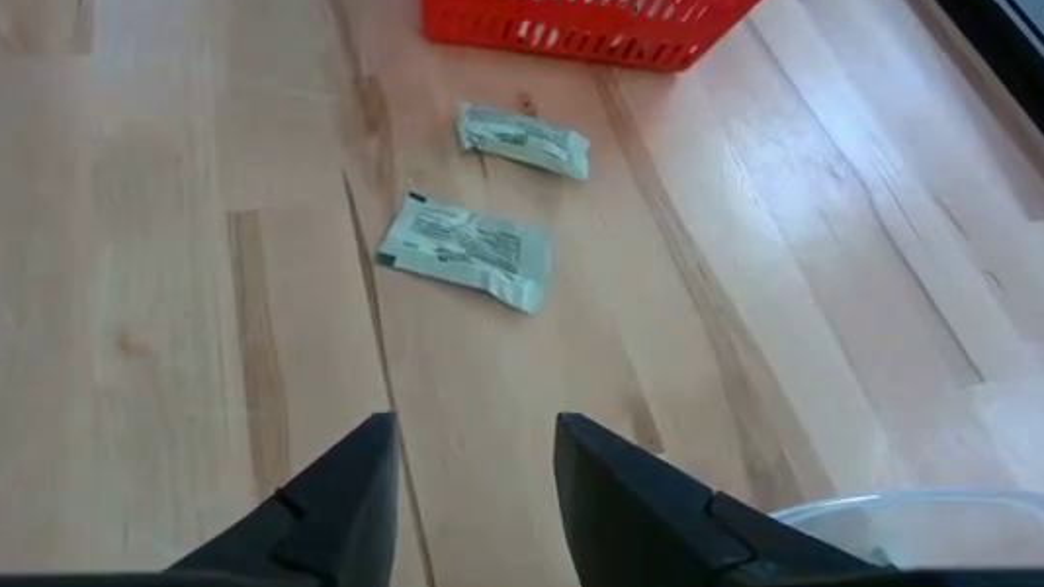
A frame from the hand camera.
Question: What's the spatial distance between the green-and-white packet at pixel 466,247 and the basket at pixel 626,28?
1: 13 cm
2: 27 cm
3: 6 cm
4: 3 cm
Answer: 1

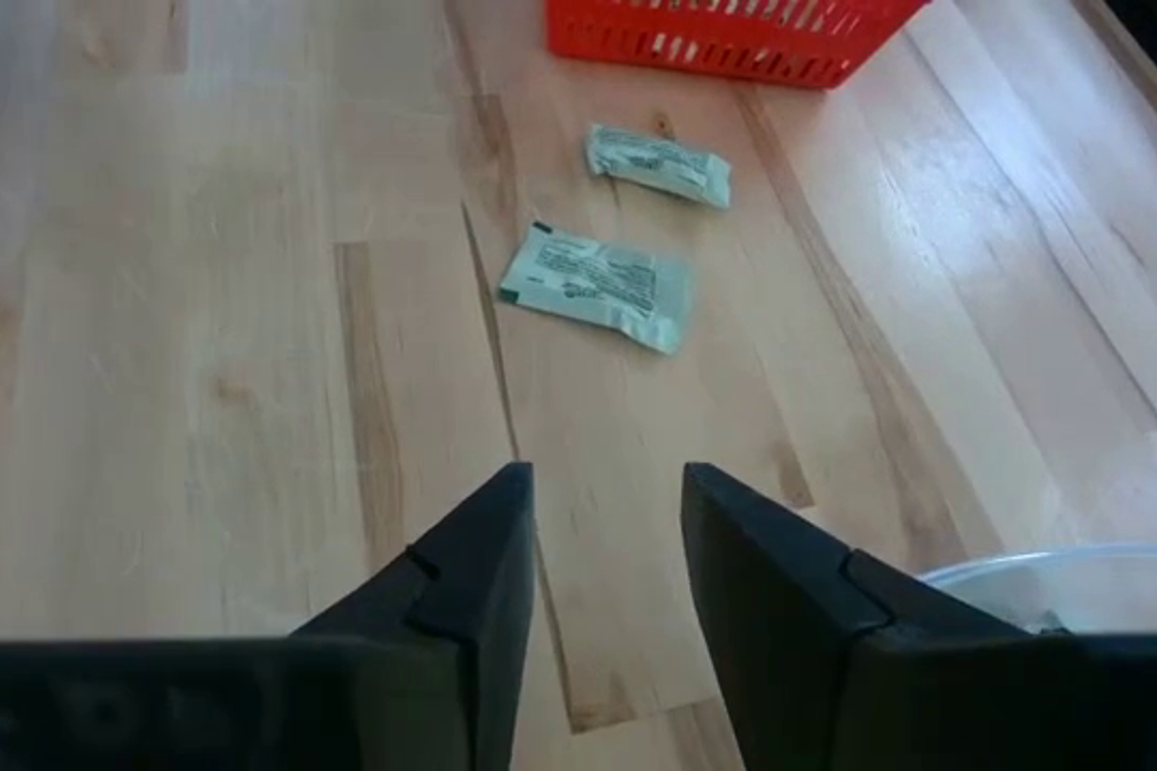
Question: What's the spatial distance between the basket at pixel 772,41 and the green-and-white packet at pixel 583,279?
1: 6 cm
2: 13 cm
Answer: 2

